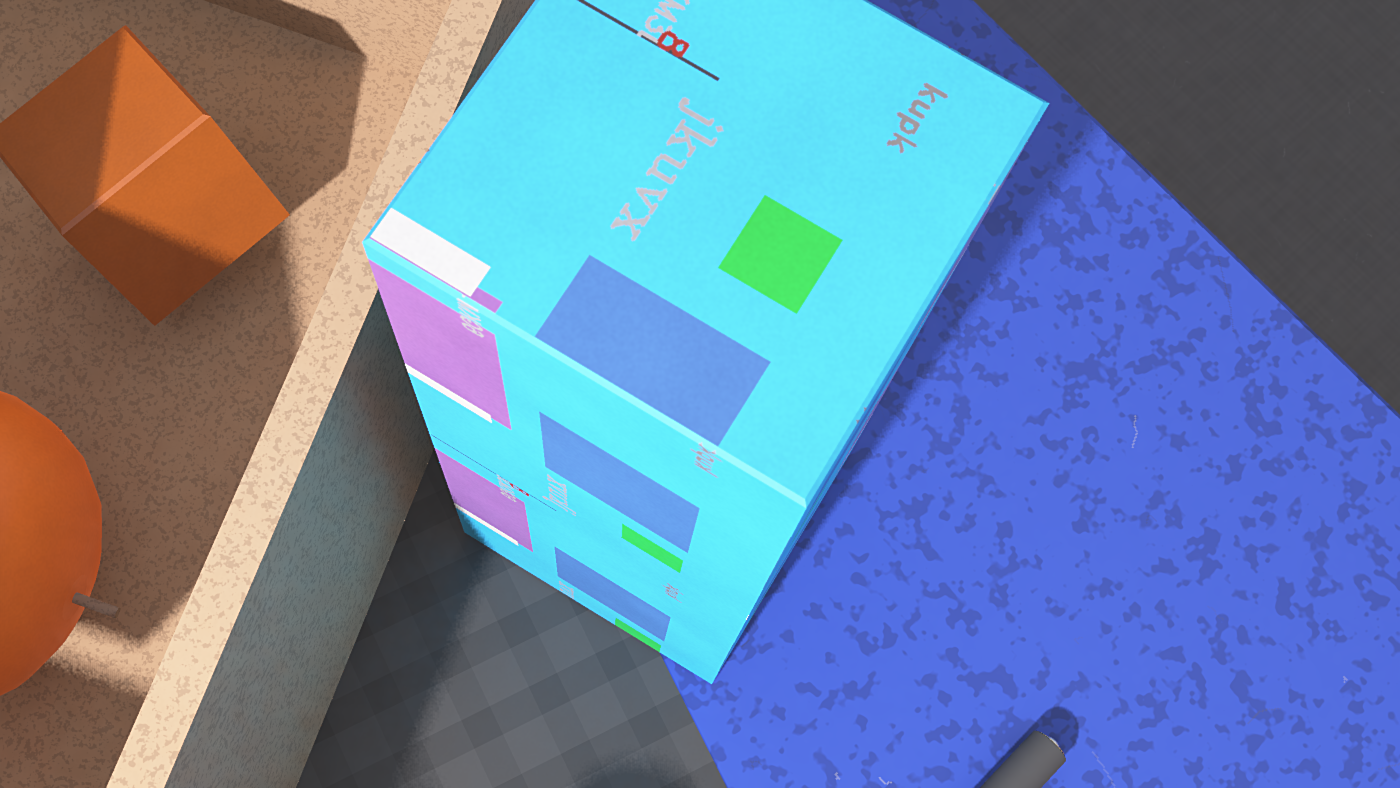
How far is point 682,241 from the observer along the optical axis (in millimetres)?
247

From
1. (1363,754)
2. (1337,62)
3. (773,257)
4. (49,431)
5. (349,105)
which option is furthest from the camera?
(1337,62)

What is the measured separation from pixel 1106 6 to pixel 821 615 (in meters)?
1.115

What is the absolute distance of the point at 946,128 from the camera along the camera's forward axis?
10.00 inches

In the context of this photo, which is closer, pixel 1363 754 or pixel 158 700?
pixel 158 700

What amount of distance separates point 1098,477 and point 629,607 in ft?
0.439

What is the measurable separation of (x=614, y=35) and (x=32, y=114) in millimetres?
214

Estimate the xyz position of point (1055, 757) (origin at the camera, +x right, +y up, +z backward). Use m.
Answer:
(0.086, -0.087, -0.421)

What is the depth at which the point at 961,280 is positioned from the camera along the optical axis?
1.525ft

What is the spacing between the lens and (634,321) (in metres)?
0.243

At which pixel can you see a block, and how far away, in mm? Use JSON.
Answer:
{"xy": [137, 176], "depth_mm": 396}

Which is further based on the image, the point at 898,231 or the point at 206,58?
the point at 206,58

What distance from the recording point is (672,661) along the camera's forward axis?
0.432 meters

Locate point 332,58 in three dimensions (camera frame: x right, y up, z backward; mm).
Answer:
(-98, 90, -469)

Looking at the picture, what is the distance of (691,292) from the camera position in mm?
245

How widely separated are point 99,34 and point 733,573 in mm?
266

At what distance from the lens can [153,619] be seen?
1.393 ft

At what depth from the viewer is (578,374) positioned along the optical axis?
24.3 centimetres
